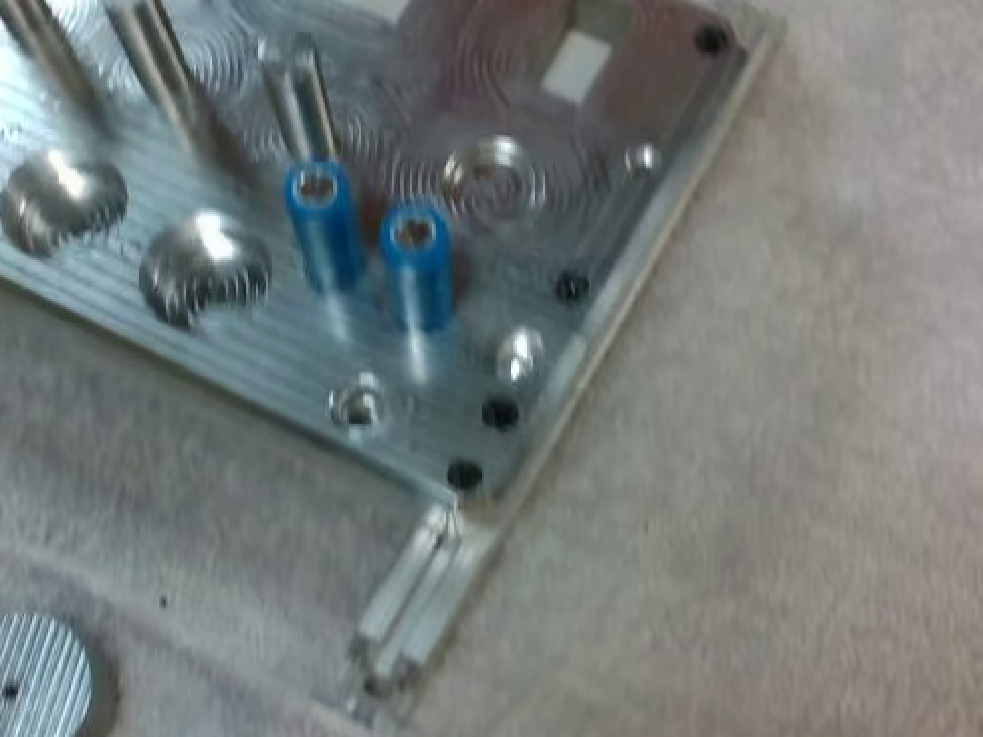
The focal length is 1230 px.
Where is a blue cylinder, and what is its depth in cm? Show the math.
Position in the image: (315, 190)
Endpoints: (295, 232), (356, 219)
Apparent size = √((356 - 295)² + (232 - 219)²) = 62 px
True size ≈ 1.7 cm
Depth = focal length · true size / apparent size = 1230 · 1.7 / 62 = 33.7 cm
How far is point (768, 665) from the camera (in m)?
0.392
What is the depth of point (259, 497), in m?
0.417
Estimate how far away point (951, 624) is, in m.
0.391
